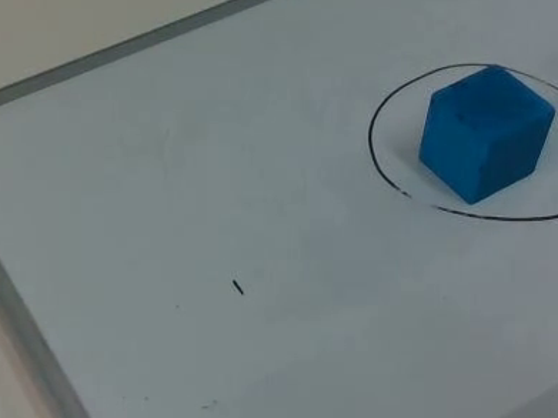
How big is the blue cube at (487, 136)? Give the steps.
Actual size: about 7.6 cm
Opposite edges: (432, 95), (531, 170)
Apparent size = sqrt((531 - 432)^2 + (170 - 95)^2) = 124 px
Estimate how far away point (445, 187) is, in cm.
52.3
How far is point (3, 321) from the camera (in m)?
0.479
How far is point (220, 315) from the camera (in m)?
0.472
